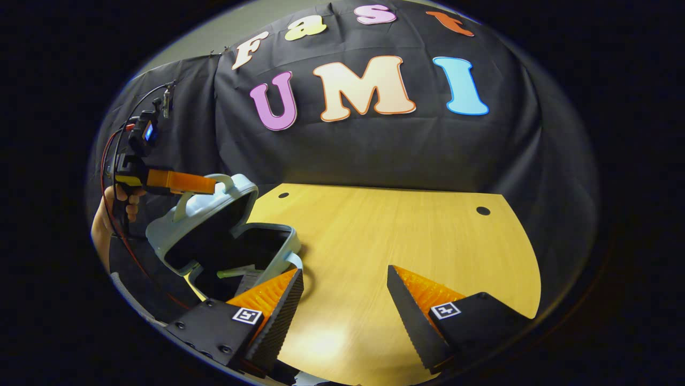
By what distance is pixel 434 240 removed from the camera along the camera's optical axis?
16.26 inches

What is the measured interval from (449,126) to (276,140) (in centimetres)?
78.7

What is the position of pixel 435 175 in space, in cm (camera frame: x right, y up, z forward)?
(38.3, 10.4, 62.8)

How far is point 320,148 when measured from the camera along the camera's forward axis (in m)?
0.737

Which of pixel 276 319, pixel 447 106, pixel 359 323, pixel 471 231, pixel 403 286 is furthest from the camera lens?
pixel 447 106

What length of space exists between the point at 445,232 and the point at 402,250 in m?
0.152

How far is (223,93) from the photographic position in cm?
68.7

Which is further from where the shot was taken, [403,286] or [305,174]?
[305,174]

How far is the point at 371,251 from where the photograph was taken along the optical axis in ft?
1.405

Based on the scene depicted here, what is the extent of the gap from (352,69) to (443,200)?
27.19 inches

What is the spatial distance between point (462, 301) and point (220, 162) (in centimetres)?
130.2

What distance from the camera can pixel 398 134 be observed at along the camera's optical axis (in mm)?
602

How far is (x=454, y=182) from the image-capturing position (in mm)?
612

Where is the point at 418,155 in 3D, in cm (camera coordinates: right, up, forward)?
(30.1, 18.9, 61.5)

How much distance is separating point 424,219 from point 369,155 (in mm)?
365

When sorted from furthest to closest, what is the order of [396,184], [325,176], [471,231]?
1. [325,176]
2. [396,184]
3. [471,231]

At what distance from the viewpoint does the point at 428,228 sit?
0.465 m

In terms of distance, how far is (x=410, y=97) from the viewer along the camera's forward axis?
51.7 centimetres

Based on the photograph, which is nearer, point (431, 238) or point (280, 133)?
point (431, 238)

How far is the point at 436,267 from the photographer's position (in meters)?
0.333

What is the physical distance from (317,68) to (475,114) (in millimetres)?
683

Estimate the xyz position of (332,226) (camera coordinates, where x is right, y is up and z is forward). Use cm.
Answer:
(-3.2, -10.6, 54.8)

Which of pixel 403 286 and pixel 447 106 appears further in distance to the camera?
pixel 447 106
